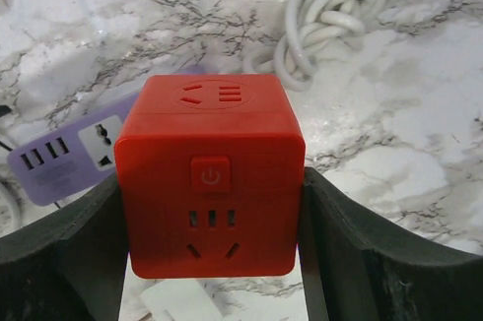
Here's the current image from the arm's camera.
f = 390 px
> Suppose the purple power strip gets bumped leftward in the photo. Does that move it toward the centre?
No
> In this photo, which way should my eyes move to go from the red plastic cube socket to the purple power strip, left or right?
Left
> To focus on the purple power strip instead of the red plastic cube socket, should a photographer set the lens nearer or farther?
Farther
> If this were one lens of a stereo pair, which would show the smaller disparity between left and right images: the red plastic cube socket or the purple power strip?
The purple power strip
